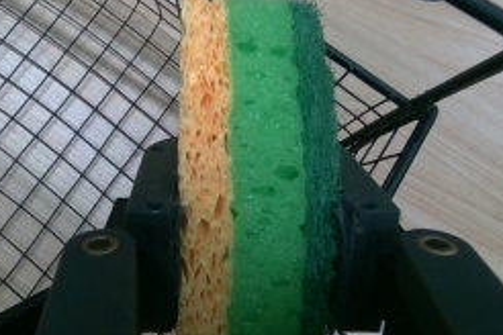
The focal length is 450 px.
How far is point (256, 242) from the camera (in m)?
0.073
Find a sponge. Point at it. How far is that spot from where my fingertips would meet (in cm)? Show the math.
Where the fingertips would meet: pixel (241, 170), depth ~ 11.2 cm
Sponge: pixel (258, 197), depth ~ 7.3 cm
Ahead = object depth - fingertip depth = 7.3 - 11.2 = -3.9 cm
Right of the fingertips ~ 0.0 cm
Down from the fingertips ~ 0.2 cm
Distance = sqrt(ahead**2 + right**2 + down**2) = sqrt((-3.9)**2 + 0.0**2 + 0.2**2) = 3.9 cm
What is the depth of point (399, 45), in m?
0.213
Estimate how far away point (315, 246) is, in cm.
7.3
